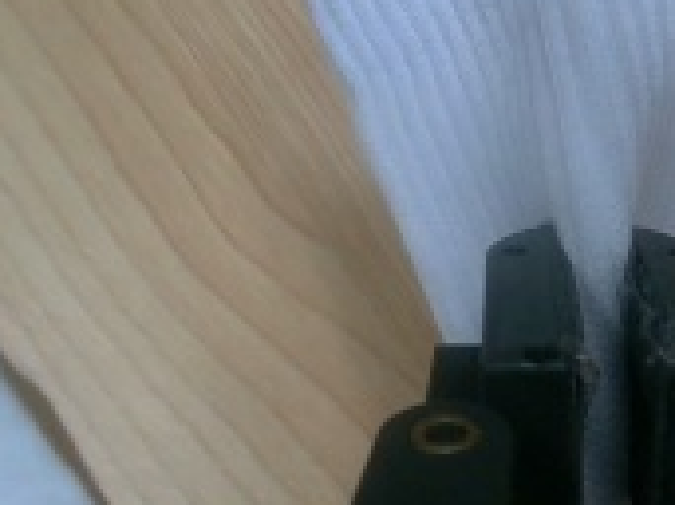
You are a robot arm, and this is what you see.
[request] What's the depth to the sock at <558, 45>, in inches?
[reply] 4.1 inches
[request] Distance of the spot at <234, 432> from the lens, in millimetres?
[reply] 156 millimetres
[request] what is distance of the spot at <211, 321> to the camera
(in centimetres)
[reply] 16.3 centimetres
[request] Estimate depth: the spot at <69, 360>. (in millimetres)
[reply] 163 millimetres
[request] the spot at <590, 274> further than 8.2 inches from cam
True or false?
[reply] false
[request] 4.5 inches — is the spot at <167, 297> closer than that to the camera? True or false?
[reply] false
